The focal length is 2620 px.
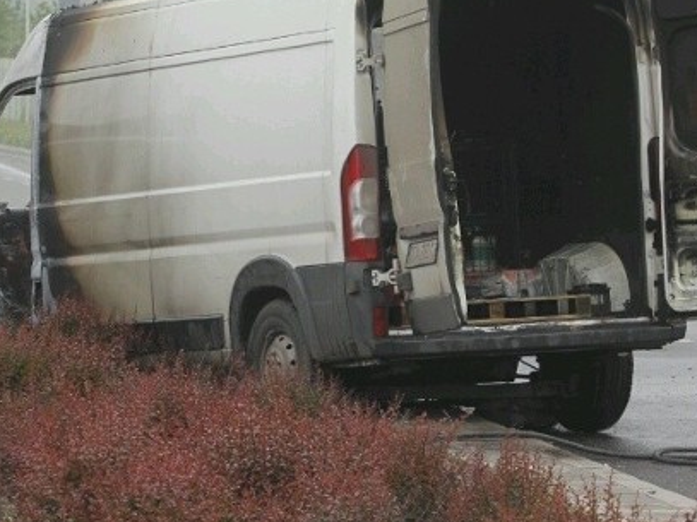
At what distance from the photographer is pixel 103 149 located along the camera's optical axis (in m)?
14.2

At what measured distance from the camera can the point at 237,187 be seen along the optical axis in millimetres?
12735

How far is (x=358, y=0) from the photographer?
11.8 metres

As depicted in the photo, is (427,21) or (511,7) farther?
(511,7)

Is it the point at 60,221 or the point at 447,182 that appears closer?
the point at 447,182

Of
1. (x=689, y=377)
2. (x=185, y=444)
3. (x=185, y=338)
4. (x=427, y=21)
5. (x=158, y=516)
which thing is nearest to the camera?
(x=158, y=516)

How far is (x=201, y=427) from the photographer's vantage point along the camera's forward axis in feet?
31.3

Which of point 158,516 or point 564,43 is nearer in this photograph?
point 158,516

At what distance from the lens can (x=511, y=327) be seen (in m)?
12.1

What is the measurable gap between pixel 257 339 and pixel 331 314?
87 cm

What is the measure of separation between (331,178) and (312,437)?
2.86 meters

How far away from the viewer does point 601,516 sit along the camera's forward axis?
8261mm

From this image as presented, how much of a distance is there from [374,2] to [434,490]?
3.49 meters

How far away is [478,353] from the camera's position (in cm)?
1216

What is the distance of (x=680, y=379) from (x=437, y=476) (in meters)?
7.05

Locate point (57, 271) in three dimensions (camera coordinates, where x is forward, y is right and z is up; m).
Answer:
(14.58, -1.62, -0.06)

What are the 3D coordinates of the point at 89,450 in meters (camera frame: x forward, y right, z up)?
(8.61, -0.85, -0.63)

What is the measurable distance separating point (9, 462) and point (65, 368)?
7.77ft

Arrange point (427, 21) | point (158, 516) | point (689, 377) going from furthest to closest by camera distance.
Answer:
point (689, 377) → point (427, 21) → point (158, 516)

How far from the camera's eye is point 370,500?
26.8 ft

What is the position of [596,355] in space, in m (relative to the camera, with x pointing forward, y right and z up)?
(13.20, 1.24, -0.47)

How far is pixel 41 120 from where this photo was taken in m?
14.9

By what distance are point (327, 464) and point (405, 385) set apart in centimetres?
432
